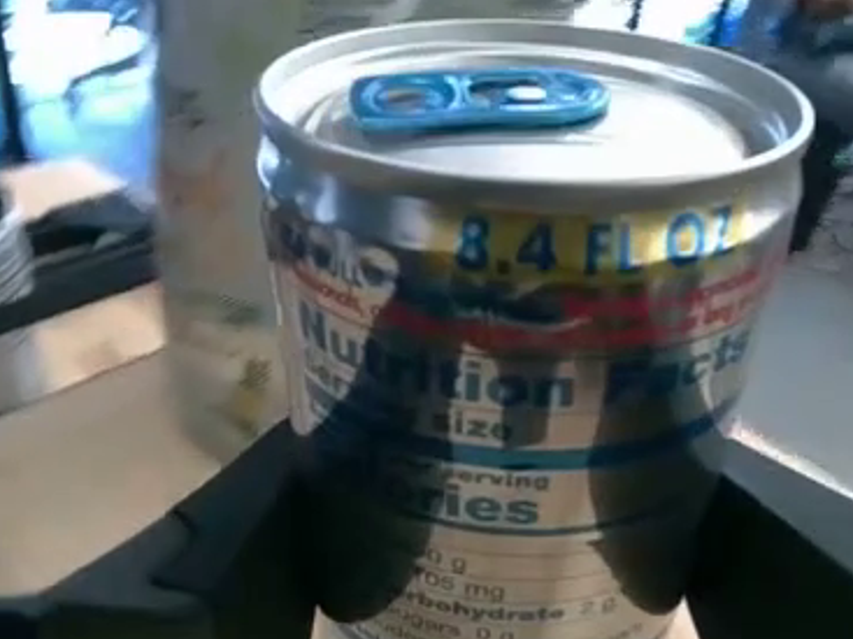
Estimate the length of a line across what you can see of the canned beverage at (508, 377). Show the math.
Actual size ≈ 4.4 cm
Opposite edges: (289, 377), (742, 377)
Size in pixels = 742 − 289 = 453 px
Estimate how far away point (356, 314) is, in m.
0.064
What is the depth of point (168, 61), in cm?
14.4
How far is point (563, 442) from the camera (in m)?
0.065
